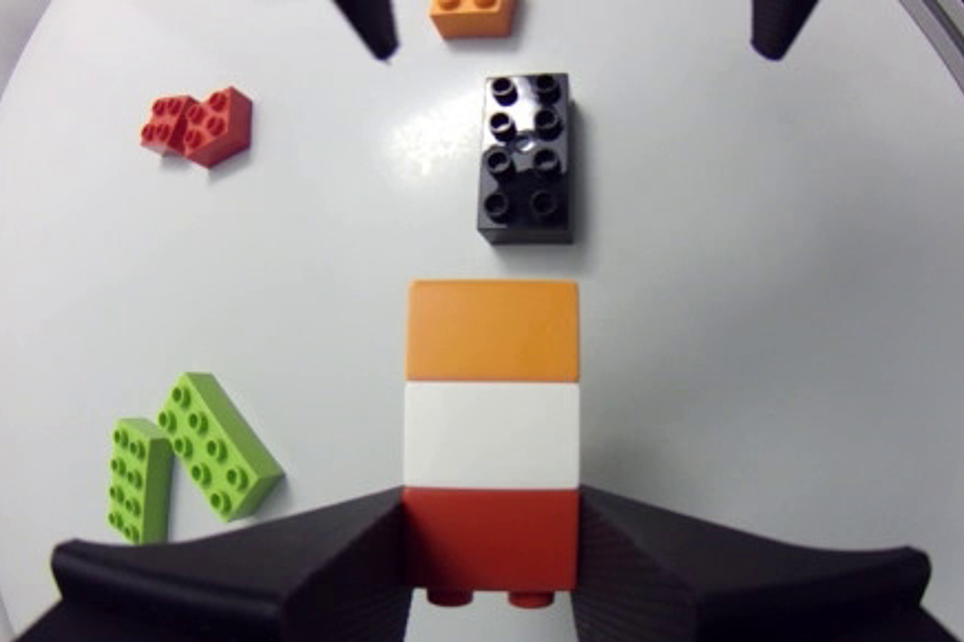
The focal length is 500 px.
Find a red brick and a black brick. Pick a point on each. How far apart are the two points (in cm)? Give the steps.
Red brick: at (197, 122), depth: about 20.6 cm
Black brick: at (527, 151), depth: about 16.3 cm
Difference across the image: about 17.0 cm
Depth difference = 20.6 - 16.3 = 4.3 cm
Total distance = sqrt(difference across the image^2 + depth difference^2) = sqrt(17.0^2 + 4.3^2) = 17.5 cm
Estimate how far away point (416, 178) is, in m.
0.193
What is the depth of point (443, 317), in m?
0.089
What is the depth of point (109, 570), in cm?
3.5
